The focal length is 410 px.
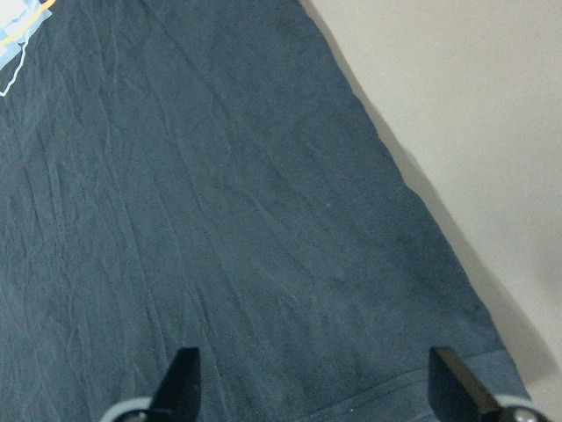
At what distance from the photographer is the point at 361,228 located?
221mm

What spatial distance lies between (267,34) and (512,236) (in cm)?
19.3

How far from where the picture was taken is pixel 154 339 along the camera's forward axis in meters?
0.29

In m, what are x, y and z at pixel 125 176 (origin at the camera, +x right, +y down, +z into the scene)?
(-0.124, -0.026, 0.320)

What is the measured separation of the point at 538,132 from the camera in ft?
0.62

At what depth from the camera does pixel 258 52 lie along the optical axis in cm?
27.4

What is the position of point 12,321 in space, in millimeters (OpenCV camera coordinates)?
(-248, 103, 373)

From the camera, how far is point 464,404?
0.11m

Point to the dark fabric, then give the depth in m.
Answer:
[219, 220], 0.270 m

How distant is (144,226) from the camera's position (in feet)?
0.99

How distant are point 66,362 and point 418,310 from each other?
0.28m

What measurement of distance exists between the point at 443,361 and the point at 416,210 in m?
0.10

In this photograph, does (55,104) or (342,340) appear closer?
(342,340)

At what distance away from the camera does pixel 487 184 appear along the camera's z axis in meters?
0.20

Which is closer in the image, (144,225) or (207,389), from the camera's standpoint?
(207,389)

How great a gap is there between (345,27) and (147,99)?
164mm

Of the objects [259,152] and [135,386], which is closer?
[259,152]

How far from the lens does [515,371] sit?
177mm
